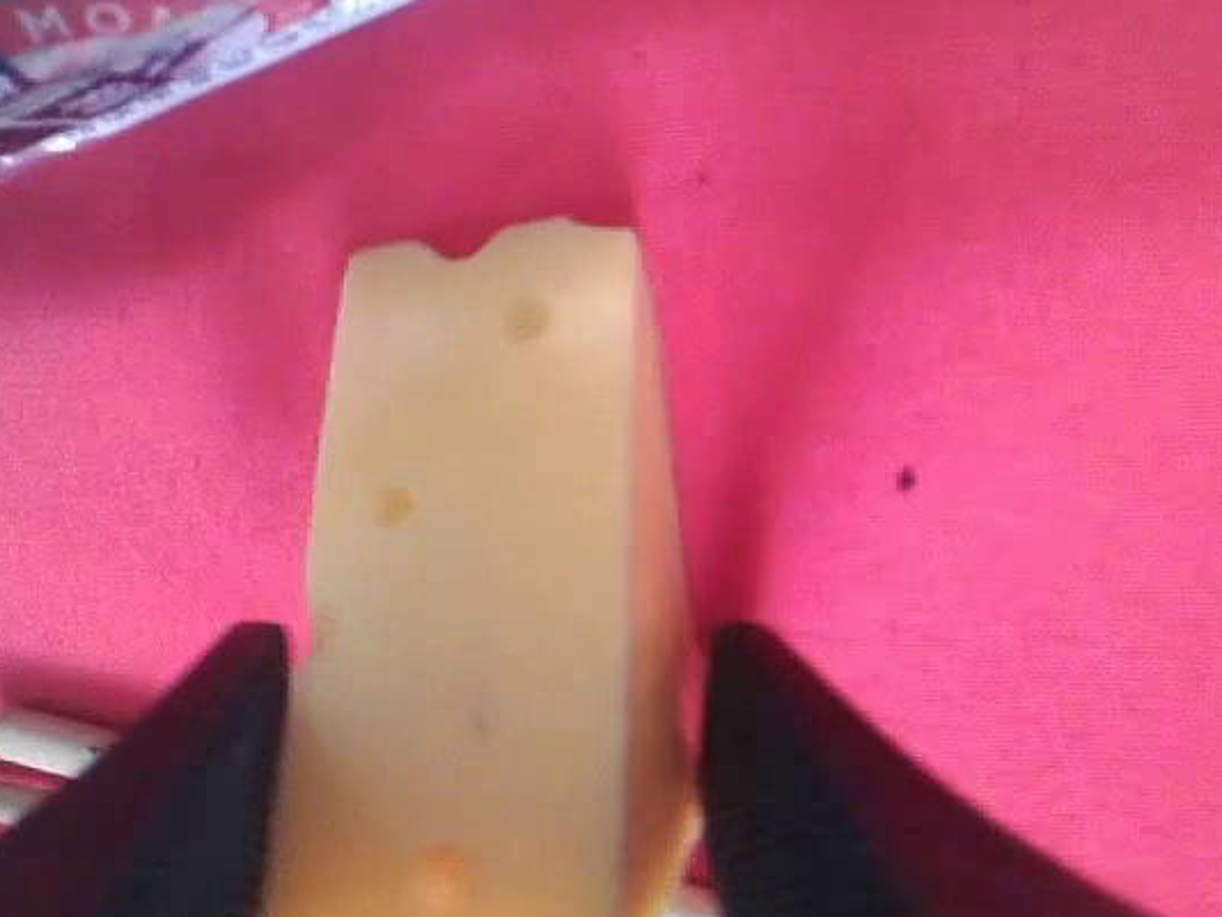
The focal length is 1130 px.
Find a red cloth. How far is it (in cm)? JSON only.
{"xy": [904, 127], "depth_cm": 10.7}
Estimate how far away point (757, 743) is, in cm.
9.9
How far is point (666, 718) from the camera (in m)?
0.110
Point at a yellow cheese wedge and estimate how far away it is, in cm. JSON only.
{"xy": [487, 803], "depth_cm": 9.8}
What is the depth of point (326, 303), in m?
0.127
